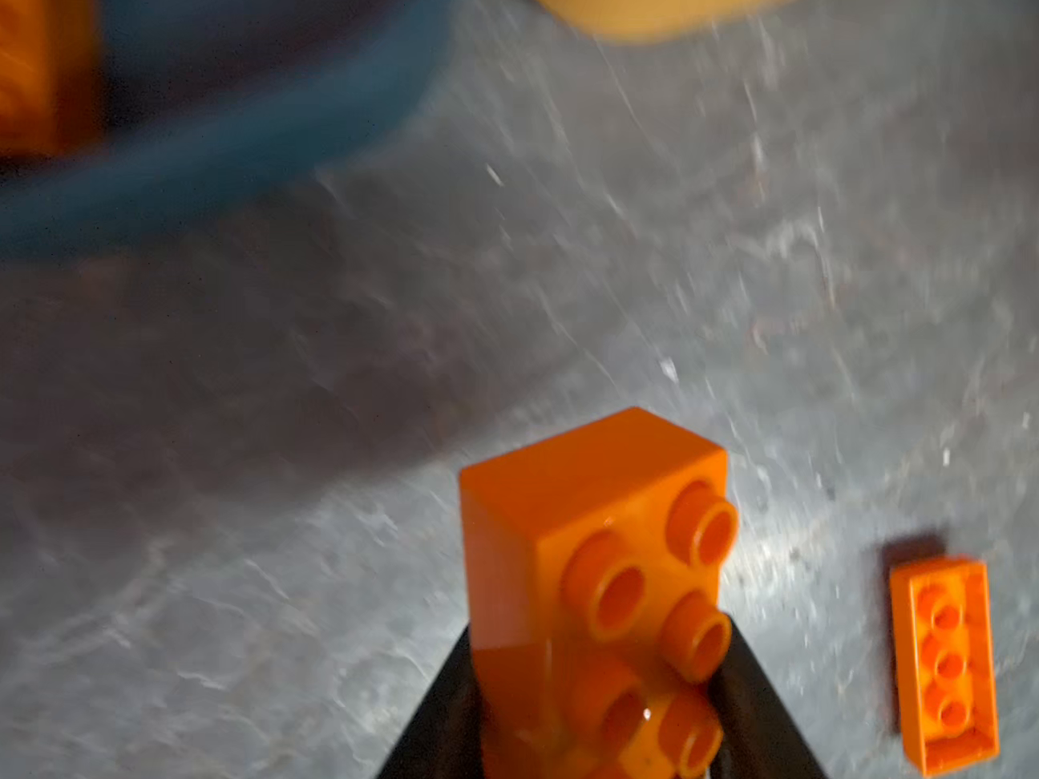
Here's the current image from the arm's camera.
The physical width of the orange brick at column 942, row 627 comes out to 3.5cm.
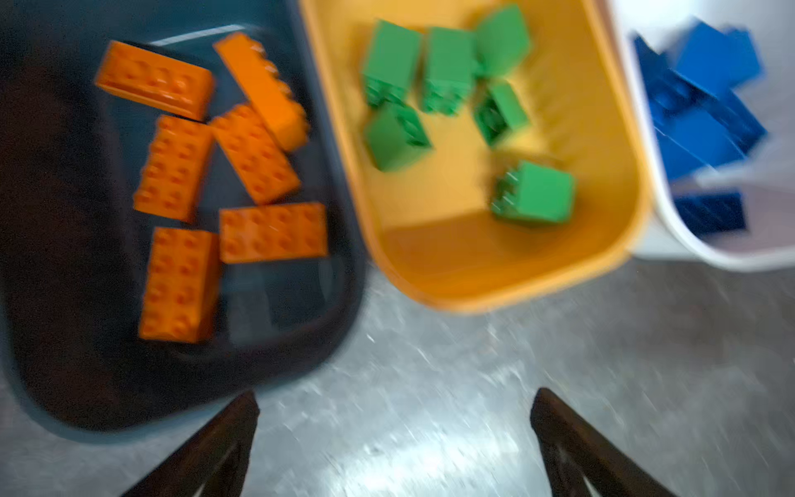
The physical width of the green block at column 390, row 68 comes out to 3.3cm.
